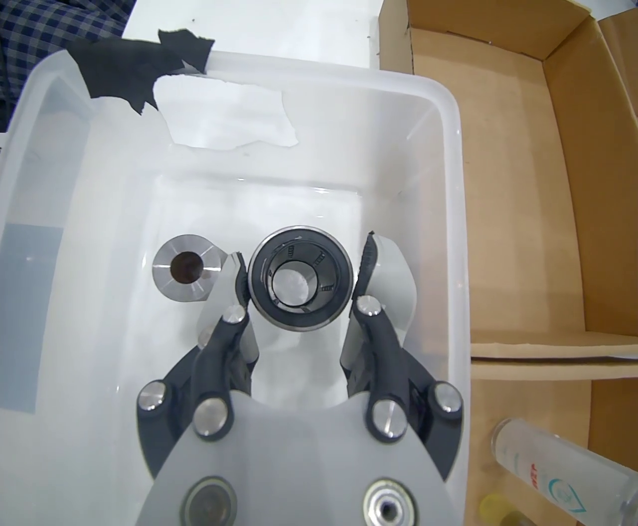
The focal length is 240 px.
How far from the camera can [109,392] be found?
0.529ft

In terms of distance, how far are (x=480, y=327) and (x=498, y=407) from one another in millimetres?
65

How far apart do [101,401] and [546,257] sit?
1.246 ft

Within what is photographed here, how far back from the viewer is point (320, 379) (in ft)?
0.58

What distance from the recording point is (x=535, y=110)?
9.03 inches

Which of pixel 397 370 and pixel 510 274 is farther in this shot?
pixel 510 274

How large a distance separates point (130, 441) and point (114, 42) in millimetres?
237

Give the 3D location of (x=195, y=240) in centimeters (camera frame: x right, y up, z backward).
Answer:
(-6.6, 0.9, -13.5)

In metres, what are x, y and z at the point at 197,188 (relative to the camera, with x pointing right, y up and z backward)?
(-0.092, 0.054, -0.190)

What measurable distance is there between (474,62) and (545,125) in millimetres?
101

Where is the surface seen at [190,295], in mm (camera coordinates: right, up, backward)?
(-66, -22, -130)

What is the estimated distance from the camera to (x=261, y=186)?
0.638ft

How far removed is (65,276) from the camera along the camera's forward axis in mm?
154

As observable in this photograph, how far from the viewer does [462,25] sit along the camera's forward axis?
22.5cm

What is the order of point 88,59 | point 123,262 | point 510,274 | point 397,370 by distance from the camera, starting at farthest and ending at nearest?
point 510,274, point 123,262, point 88,59, point 397,370

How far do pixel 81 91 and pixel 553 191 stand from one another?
37.0 cm

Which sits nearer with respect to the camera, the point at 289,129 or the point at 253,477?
the point at 253,477

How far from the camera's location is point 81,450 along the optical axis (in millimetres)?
152

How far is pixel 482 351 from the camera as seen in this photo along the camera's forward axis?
121mm

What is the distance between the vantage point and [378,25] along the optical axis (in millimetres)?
233

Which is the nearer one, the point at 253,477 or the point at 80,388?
the point at 253,477

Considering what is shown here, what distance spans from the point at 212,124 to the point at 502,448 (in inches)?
11.85

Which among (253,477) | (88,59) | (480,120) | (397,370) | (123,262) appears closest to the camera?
(253,477)
